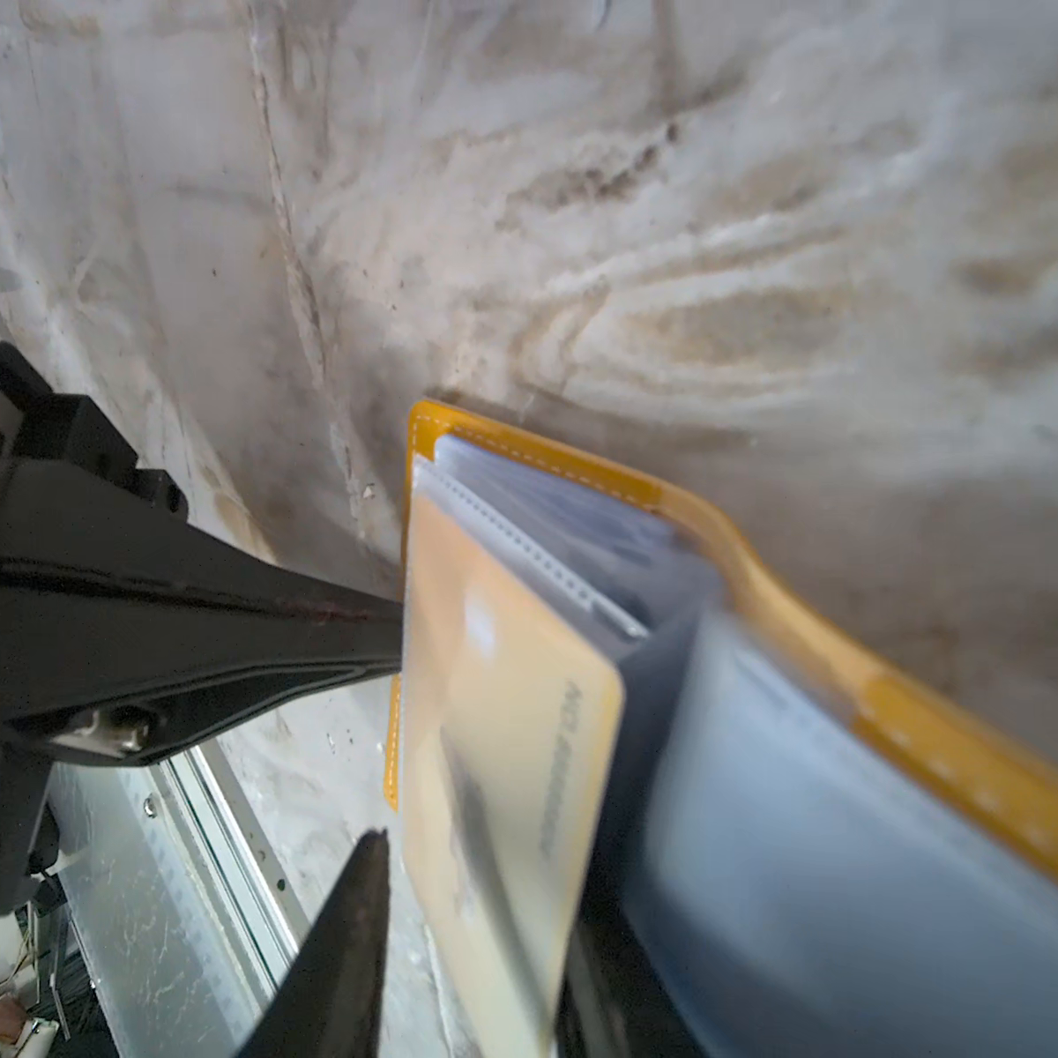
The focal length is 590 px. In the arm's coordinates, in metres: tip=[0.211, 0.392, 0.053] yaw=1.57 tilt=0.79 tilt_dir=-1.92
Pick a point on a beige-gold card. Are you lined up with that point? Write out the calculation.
Beige-gold card: at (472, 802)
Going straight down, the gripper lands at: (470, 854)
Gap right in the image ≈ 0.000 m
Gap up in the image ≈ 0.009 m
Image right, in the arm's axes = (cos(yaw), sin(yaw)) = (cos(1.57), sin(1.57)) = (0.001, 1.000)
Image up, in the arm's axes = (-sin(yaw), cos(yaw)) = (-1.000, 0.001)
Move = gap right * image right + gap up * image up = 0.000 * (0.001, 1.000) + 0.009 * (-1.000, 0.001) = (-0.009, 0.000) m
Goal = tip + move = (0.211, 0.392) + (-0.009, 0.000) = (0.202, 0.392) m
Distance to move = sqrt((-0.009)^2 + 0.000^2) = 0.009 m
Lined up (within 0.02 m)? 0.009 < 0.02, so yes
